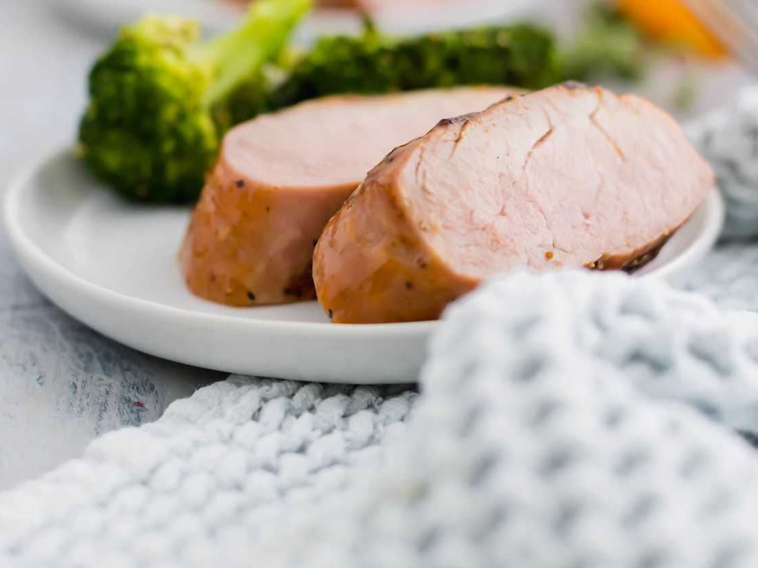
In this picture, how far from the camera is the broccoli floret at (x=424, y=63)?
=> Maybe 0.477 meters.
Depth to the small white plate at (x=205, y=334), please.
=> Somewhere near 0.393 meters.
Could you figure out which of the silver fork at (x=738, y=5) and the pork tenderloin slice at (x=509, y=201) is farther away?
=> The silver fork is the farther one.
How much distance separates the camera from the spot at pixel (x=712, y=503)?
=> Its depth is about 0.328 meters.
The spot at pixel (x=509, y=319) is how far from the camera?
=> 0.344 meters, roughly.
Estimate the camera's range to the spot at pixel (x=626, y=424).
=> 0.334 meters or so.
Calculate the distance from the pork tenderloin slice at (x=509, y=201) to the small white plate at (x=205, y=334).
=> Roughly 0.071 meters.
